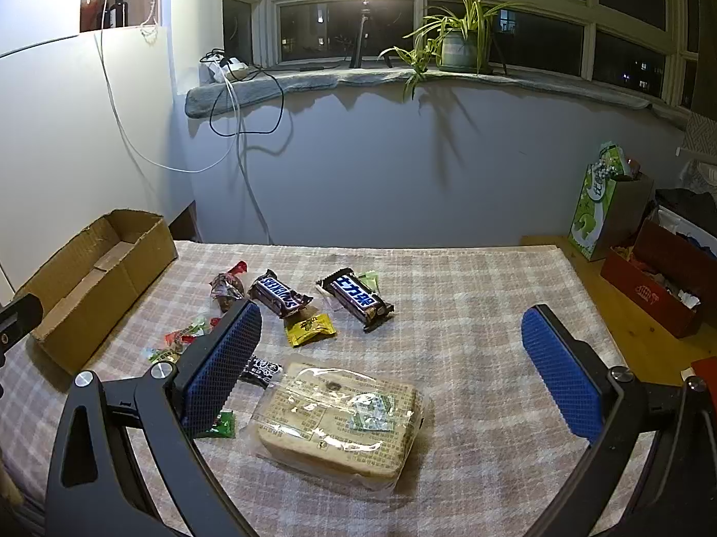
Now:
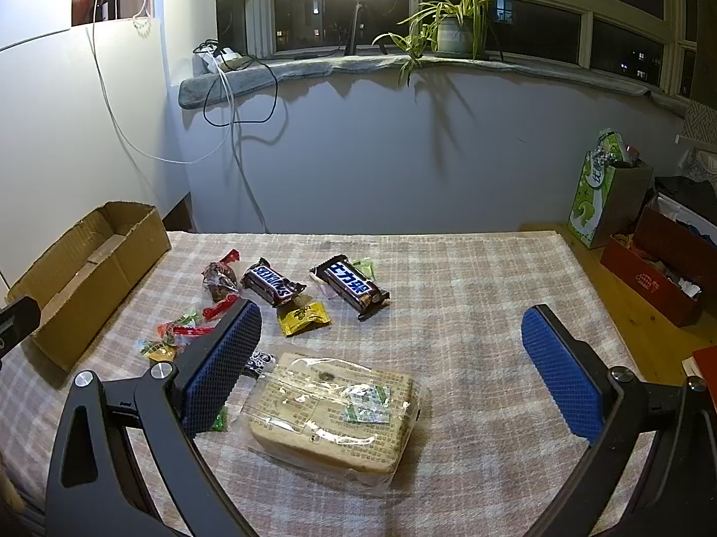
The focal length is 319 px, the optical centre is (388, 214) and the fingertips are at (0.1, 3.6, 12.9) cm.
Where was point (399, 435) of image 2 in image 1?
[402, 442]
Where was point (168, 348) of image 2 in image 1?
[176, 356]
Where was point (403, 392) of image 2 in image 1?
[407, 401]
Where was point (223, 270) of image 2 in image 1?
[231, 281]
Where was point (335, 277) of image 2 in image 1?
[341, 290]
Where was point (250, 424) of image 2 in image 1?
[258, 431]
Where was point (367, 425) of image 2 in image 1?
[372, 432]
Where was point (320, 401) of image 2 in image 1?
[327, 409]
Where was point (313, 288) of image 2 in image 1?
[319, 300]
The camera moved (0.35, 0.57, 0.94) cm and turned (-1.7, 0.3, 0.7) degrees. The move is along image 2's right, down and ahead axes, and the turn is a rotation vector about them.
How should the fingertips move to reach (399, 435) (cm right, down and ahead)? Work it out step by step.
In image 1: (402, 442)
Lens distortion: too large to triangulate
Depth ≈ 16.4 cm
Right of the camera ≈ 0.7 cm
Down from the camera ≈ 13.8 cm
Offset = (right, down, depth) - fingertips = (0.7, 13.8, 16.4) - (0.1, 3.6, 12.9) = (0.6, 10.2, 3.5) cm
Between the fingers? no
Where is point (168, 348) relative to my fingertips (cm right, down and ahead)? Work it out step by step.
In image 1: (176, 356)
Lens distortion: too large to triangulate
Depth ≈ 22.7 cm
Right of the camera ≈ -20.8 cm
Down from the camera ≈ 12.6 cm
Offset = (right, down, depth) - fingertips = (-20.8, 12.6, 22.7) - (0.1, 3.6, 12.9) = (-20.9, 9.0, 9.8) cm
Between the fingers? no
